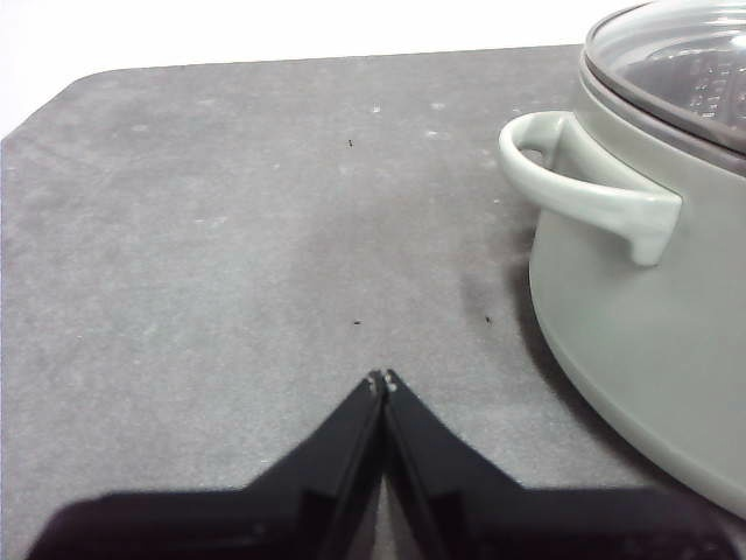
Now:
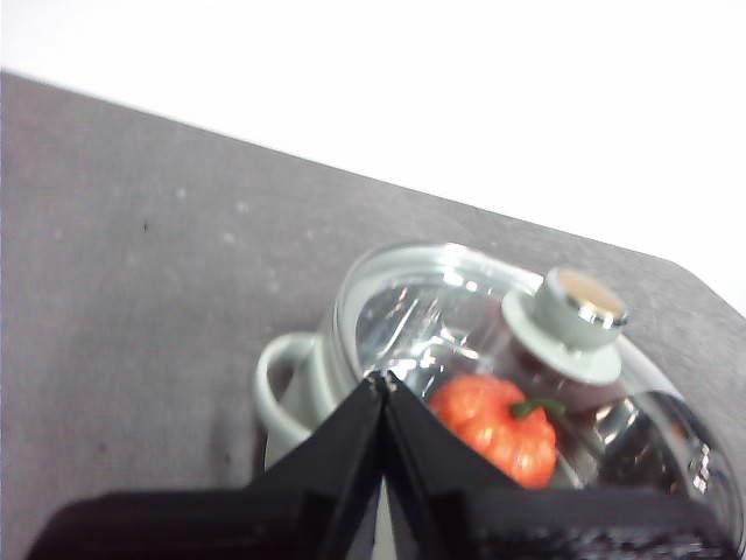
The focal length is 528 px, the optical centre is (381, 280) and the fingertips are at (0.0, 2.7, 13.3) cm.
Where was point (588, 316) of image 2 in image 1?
out of view
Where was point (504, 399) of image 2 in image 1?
out of view
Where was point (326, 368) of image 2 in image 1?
[600, 137]
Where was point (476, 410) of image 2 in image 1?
out of view
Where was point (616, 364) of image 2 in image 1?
out of view
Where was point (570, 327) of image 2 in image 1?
out of view
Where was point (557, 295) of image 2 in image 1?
out of view
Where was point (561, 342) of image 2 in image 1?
out of view
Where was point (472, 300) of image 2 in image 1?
out of view
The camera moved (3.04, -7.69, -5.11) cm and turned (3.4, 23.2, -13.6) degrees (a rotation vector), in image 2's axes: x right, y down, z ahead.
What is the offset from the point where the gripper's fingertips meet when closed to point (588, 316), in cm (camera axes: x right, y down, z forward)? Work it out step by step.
Match in image 1: out of view, so can't triangulate
Depth by eye ≈ 26.1 cm
Right of the camera = (x - centre x) * depth / focal length = (588 - 381) * 26.1 / 528 = 10.2 cm
Down from the camera = (y - centre y) * depth / focal length = (316 - 280) * 26.1 / 528 = 1.8 cm
From the fingertips = (right, down, depth) - fingertips = (10.2, 1.8, 26.1) - (0.0, 2.7, 13.3) = (10.2, -0.9, 12.8) cm
Between the fingers? no
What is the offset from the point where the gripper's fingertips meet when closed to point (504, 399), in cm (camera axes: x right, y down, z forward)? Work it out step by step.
Match in image 1: out of view, so can't triangulate
Depth by eye ≈ 32.4 cm
Right of the camera = (x - centre x) * depth / focal length = (504 - 381) * 32.4 / 528 = 7.5 cm
Down from the camera = (y - centre y) * depth / focal length = (399 - 280) * 32.4 / 528 = 7.3 cm
From the fingertips = (right, down, depth) - fingertips = (7.5, 7.3, 32.4) - (0.0, 2.7, 13.3) = (7.5, 4.6, 19.1) cm
Between the fingers? no
